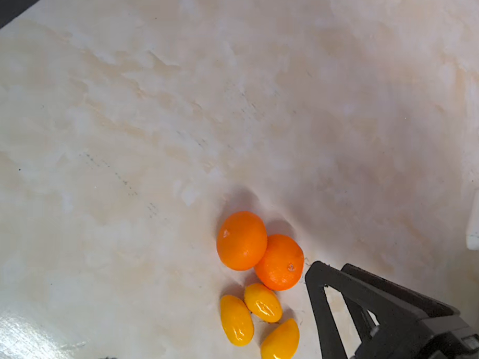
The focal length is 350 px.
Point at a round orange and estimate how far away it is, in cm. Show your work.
Position in the image: (282, 262)
Edges: (271, 288), (291, 239)
Apparent size = √((291 − 271)² + (288 − 239)²) = 53 px
True size ≈ 4.1 cm
Distance from the camera = focal length × true size / apparent size = 350 × 4.1 / 53 = 27.1 cm
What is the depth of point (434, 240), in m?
0.383
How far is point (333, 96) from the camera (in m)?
0.347
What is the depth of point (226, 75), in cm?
30.8
